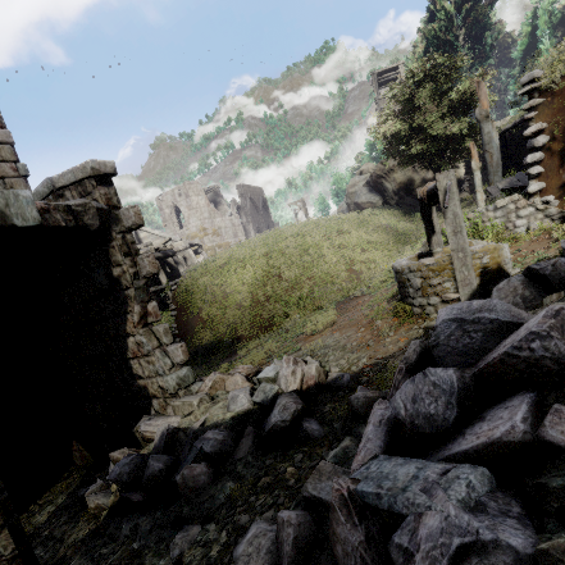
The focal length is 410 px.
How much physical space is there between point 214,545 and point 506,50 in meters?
62.2

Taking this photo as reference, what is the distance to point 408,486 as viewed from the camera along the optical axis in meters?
2.42

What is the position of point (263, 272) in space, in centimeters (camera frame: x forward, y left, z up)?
(1458, 63, 30)

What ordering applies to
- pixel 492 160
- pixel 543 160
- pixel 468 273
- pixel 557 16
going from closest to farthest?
pixel 468 273
pixel 543 160
pixel 492 160
pixel 557 16

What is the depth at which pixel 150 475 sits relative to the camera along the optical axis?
520cm

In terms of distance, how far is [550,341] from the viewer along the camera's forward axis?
2491 mm

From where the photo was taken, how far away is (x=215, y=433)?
5345mm

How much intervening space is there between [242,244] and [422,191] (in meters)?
11.1

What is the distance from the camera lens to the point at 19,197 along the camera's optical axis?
5546mm

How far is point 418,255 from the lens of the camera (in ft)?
26.2

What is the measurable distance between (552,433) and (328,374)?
4490mm

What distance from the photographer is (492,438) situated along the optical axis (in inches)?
92.7

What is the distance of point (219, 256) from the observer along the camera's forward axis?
16654 millimetres

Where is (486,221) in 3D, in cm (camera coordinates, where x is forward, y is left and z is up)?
(903, -458, 135)

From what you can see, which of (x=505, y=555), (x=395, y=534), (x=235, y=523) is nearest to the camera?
(x=505, y=555)

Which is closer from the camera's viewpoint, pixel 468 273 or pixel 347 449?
pixel 347 449

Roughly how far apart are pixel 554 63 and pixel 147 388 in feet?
33.2

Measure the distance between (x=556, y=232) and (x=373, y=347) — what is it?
3.91 metres

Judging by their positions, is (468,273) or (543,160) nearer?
(468,273)

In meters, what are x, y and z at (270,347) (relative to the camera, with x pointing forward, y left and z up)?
(9.85, 0.26, -1.61)

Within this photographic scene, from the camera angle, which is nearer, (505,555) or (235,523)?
(505,555)

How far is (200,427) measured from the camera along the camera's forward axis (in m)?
5.92

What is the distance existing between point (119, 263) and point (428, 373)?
232 inches
